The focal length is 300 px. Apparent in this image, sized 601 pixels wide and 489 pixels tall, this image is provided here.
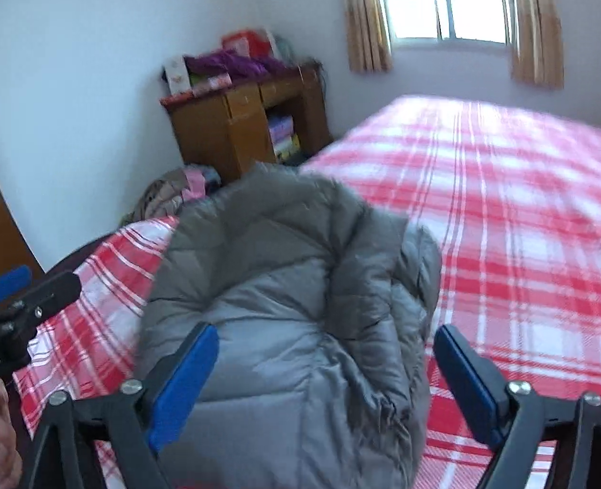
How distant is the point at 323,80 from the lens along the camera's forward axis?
2.125 m

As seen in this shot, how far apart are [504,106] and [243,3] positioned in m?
2.224

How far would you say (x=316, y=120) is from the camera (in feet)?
7.196

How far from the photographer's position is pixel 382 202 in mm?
521

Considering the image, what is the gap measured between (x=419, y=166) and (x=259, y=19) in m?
2.355

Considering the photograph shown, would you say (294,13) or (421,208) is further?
(294,13)

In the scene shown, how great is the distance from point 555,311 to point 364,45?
2.111 meters

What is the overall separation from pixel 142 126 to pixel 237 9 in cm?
130.4

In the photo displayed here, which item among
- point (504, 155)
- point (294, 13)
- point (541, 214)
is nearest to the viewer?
point (541, 214)

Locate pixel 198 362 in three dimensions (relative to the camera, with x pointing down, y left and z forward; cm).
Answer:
(4.5, 4.0, 10.1)

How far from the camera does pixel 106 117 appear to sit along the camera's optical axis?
1301 millimetres

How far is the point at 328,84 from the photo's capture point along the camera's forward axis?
2128 mm

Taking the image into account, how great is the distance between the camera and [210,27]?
1684 millimetres

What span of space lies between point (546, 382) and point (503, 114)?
1336mm

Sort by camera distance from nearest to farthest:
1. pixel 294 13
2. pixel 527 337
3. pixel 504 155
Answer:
pixel 527 337
pixel 504 155
pixel 294 13

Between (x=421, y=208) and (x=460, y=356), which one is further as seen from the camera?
(x=421, y=208)

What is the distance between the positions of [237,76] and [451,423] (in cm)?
178.0

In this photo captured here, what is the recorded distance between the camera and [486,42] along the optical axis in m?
1.331

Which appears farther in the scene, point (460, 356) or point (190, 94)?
point (190, 94)

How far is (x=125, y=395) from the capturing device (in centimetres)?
6.7

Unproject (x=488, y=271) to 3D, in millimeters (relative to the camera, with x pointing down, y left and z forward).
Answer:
(36, -250, 332)

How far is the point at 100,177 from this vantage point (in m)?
1.370

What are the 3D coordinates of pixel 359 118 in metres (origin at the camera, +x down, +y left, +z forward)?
(-1.024, -0.467, 2.185)
